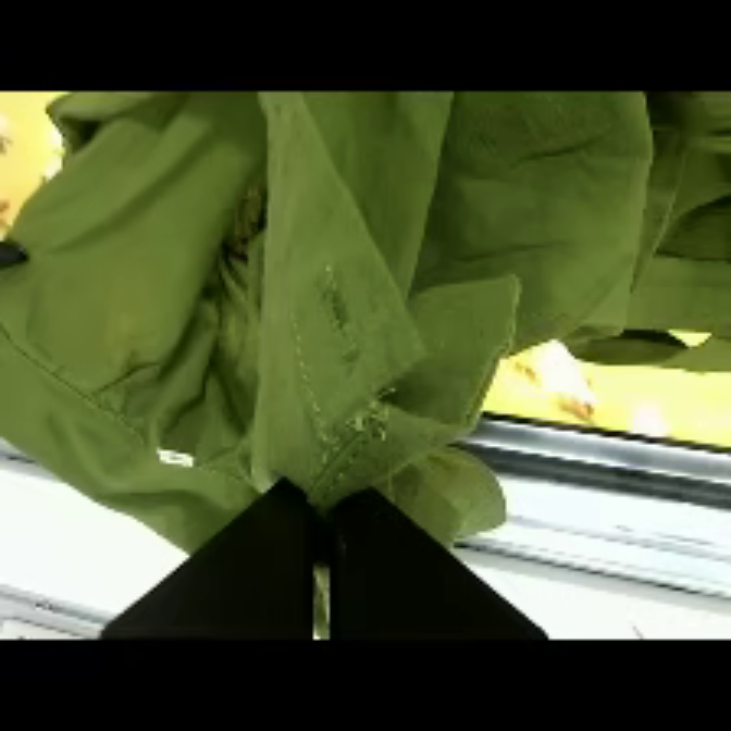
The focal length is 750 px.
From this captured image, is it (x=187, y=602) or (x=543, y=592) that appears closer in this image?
(x=187, y=602)

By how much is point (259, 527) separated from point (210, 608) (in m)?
0.02

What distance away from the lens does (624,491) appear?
33.8cm

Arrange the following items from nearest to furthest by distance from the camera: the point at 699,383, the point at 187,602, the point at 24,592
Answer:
the point at 187,602 → the point at 699,383 → the point at 24,592

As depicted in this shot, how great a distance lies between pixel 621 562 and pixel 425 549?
26.4cm

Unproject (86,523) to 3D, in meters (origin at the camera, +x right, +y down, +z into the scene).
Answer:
(-0.134, 0.069, 0.436)

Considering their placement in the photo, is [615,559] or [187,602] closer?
[187,602]

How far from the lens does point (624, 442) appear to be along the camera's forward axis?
0.33 meters

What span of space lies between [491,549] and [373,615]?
10.85 inches

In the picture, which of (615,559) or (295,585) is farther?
(615,559)

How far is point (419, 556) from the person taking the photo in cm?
11.1

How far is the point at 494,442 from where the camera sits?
350mm

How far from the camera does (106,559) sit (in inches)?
17.21

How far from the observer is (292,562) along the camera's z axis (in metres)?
0.12

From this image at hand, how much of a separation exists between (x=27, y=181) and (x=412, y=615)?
0.37 meters

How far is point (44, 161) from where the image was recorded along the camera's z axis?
1.267 ft

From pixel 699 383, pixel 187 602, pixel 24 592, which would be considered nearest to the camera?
pixel 187 602

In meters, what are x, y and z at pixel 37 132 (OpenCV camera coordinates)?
(-0.142, -0.139, 0.382)

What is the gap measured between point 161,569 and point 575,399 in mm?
244

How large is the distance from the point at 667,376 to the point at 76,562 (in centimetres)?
33.4

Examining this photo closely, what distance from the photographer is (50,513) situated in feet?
1.44

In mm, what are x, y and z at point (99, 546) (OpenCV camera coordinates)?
(-127, 83, 436)

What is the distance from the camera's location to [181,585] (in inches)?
4.32
